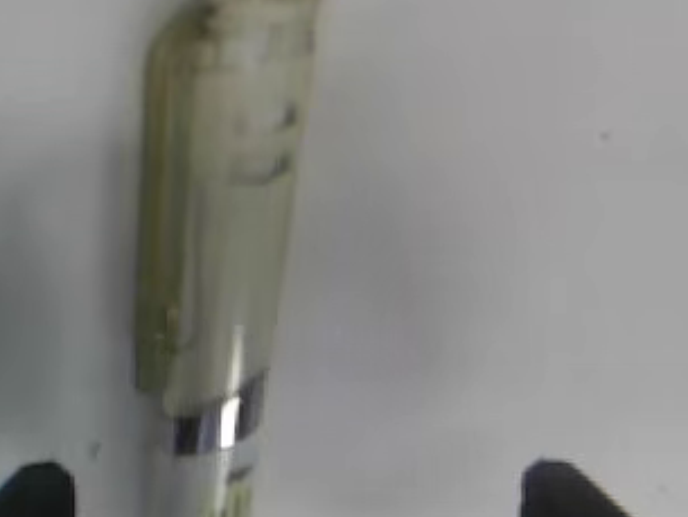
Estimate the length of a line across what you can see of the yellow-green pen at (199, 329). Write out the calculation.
Real size ≈ 1.5 cm
Edges: (136, 322), (275, 339)
Apparent size = √((275 - 136)² + (339 - 322)²) = 140 px
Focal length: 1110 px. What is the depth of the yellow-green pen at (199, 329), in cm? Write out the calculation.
Distance from the camera = focal length × real size / apparent size = 1110 × 1.5 / 140 = 11.9 cm
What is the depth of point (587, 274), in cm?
12.6
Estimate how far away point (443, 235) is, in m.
0.122
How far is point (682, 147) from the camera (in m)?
0.119
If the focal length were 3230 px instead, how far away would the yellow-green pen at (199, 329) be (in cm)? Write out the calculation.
Distance from the camera = focal length × real size / apparent size = 3230 × 1.5 / 140 = 34.6 cm
